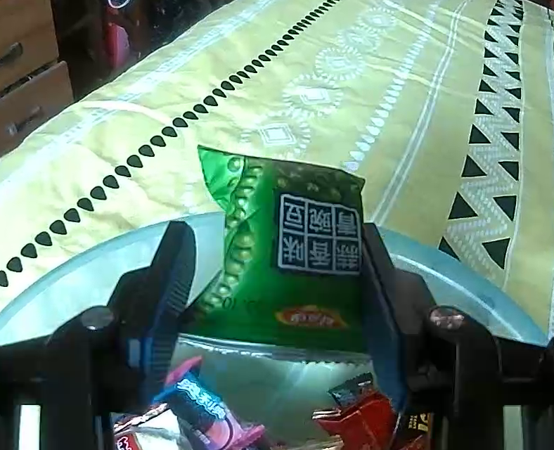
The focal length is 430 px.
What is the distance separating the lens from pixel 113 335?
76mm

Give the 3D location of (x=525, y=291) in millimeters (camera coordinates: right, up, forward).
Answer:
(231, -73, 357)

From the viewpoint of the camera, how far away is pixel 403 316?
0.279ft

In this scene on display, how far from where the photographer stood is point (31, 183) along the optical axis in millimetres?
335

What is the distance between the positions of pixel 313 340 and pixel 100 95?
40.8 cm

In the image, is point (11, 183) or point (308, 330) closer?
point (308, 330)

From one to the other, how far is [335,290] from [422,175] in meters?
0.347

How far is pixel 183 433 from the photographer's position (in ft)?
0.657

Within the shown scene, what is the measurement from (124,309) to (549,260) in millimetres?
428

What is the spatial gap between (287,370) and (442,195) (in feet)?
0.825

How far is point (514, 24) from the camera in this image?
0.719 metres

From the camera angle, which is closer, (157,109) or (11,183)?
(11,183)

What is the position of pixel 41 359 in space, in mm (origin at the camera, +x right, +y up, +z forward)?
(-45, -28, 73)

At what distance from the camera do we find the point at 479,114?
509 millimetres

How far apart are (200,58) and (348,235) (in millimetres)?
429

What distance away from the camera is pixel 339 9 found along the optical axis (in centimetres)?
62.6

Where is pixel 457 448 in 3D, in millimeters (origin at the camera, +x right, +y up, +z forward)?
(26, -34, 54)

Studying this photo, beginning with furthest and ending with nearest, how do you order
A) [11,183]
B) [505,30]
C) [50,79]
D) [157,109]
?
[50,79] > [505,30] > [157,109] > [11,183]

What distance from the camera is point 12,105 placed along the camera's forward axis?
0.858 meters

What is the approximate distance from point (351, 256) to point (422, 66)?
1.730 ft

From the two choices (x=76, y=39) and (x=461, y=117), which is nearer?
(x=461, y=117)

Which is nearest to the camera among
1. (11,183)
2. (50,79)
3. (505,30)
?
(11,183)

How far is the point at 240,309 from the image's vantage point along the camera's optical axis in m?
0.107
